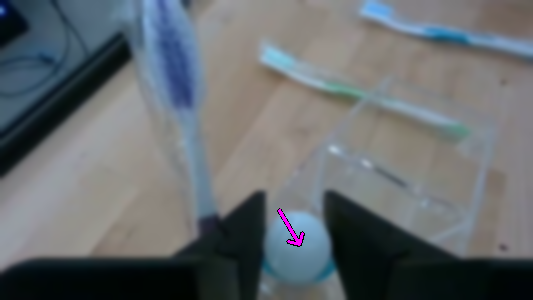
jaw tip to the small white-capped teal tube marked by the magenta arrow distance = 3.0 cm
